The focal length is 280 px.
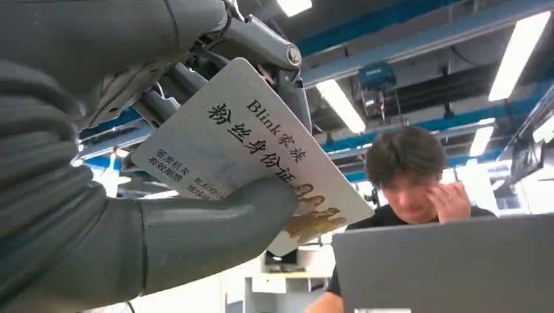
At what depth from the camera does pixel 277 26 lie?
234.3 cm

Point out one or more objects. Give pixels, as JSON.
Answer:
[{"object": "card", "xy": [252, 147]}]

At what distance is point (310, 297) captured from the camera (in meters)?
2.239

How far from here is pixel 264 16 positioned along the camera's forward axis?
220.3 cm
